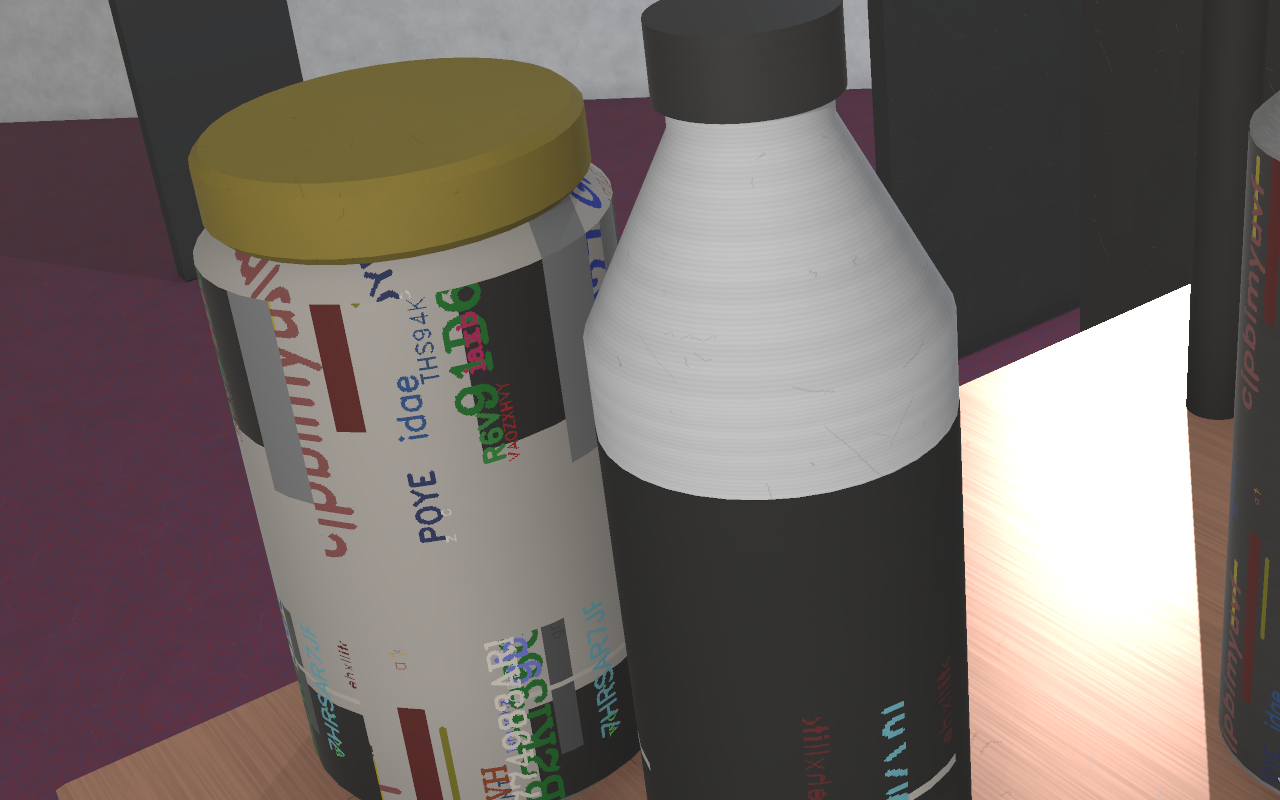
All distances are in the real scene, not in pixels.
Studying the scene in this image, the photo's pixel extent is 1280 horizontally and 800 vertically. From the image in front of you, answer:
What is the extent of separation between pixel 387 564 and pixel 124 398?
2.576 metres

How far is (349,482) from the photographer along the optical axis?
313mm

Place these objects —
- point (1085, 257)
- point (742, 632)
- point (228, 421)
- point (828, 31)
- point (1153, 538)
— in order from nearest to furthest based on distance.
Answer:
point (828, 31)
point (742, 632)
point (1153, 538)
point (1085, 257)
point (228, 421)

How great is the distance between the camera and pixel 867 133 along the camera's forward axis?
11.452ft

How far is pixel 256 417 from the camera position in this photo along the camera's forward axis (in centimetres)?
31.9

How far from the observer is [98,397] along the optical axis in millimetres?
2790

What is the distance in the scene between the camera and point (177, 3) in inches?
118.21

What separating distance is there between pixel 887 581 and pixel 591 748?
0.099m

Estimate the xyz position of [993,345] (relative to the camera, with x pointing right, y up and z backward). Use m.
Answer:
(0.529, 0.082, -2.601)

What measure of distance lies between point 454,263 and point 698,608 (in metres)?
0.073

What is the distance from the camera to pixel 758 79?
24.8cm

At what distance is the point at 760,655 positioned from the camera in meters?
0.276

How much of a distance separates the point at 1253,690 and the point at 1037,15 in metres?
2.221

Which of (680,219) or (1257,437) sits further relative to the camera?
(1257,437)

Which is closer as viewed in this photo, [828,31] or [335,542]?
[828,31]

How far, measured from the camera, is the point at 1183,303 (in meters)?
0.530

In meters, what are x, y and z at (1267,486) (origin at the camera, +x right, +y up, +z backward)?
(0.111, -0.015, -0.307)

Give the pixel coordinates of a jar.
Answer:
[425, 418]
